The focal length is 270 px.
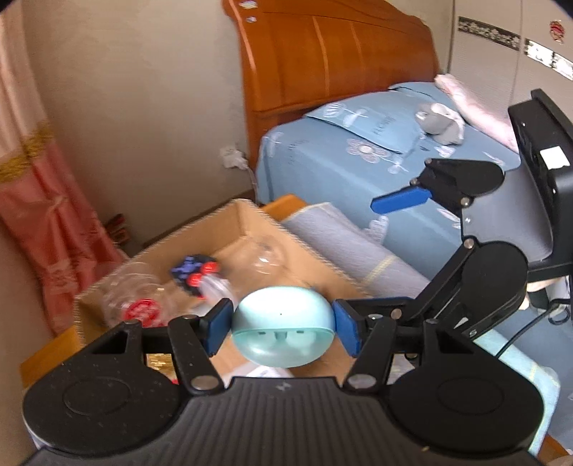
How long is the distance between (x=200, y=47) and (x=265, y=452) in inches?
42.21

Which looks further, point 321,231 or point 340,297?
point 321,231

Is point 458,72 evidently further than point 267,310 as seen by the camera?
Yes

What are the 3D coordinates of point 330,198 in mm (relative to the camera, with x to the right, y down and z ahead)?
(142, -132, 807)

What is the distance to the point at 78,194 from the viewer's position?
1.924ft

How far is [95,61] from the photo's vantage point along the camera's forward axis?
54.1 centimetres

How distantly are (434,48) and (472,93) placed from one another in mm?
693

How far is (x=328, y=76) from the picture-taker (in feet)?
3.230

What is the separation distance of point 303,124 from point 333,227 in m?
0.699

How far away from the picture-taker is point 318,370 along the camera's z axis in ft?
0.786

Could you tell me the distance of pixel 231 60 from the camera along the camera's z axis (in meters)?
0.855

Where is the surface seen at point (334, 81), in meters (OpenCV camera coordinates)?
(0.223, -0.700, 1.013)

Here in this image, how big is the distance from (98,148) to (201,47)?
51.5 centimetres

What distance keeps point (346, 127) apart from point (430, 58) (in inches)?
54.39

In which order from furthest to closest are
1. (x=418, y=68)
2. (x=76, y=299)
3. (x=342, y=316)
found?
(x=418, y=68) → (x=76, y=299) → (x=342, y=316)

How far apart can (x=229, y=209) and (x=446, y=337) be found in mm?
296

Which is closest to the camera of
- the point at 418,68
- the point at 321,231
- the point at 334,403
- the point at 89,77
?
the point at 334,403

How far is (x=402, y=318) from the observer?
0.134m

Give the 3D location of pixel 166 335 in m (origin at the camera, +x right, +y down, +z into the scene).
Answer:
(-0.044, 0.036, 0.090)

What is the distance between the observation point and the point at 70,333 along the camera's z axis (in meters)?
0.266

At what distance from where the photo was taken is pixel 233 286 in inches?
12.51

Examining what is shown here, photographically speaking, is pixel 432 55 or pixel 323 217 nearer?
pixel 323 217

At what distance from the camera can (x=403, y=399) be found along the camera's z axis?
51mm
